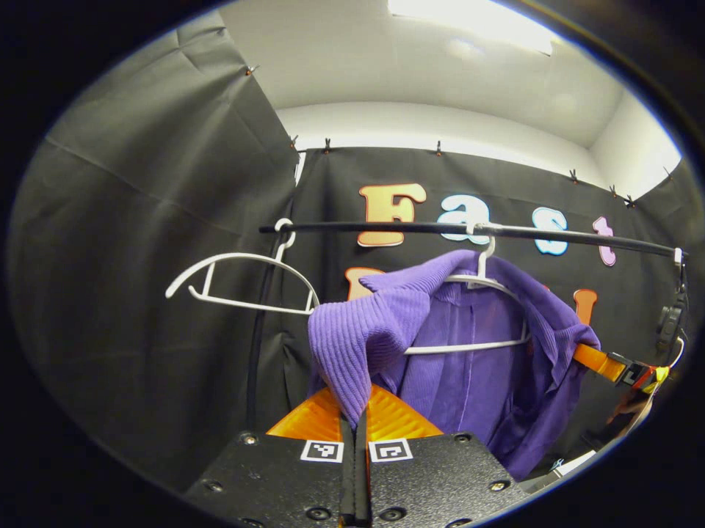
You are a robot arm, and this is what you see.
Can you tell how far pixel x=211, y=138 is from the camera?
About 45.4 cm
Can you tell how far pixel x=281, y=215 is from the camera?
About 90.9 cm
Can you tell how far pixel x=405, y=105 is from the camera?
About 163.5 cm
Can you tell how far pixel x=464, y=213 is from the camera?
About 81.1 cm
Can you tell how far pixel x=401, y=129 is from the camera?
About 153.7 cm
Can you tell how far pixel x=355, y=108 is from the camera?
About 165.6 cm
